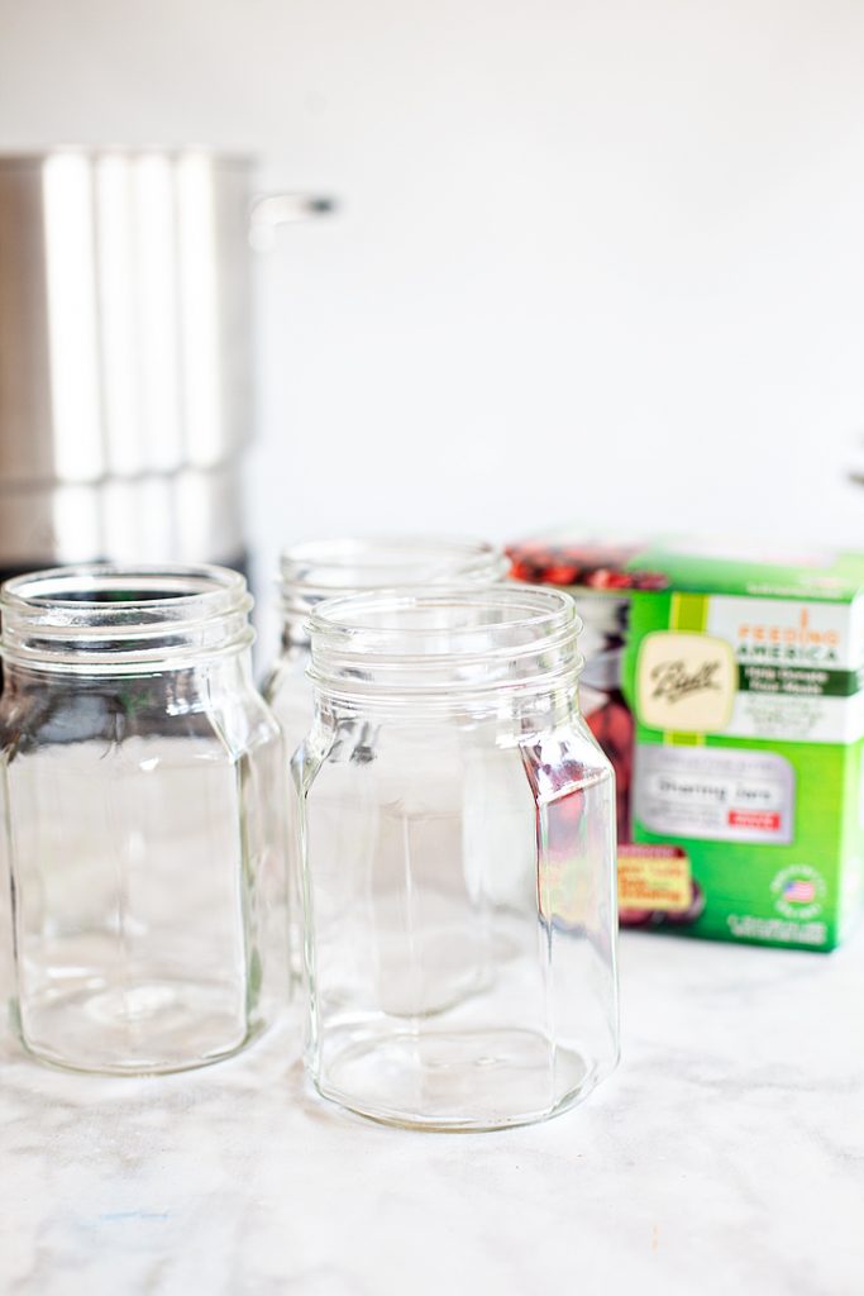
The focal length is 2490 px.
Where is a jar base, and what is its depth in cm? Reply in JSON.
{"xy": [456, 1078], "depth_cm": 67.0}
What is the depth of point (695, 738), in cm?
75.5
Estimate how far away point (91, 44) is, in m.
0.973
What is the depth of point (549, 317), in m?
0.959
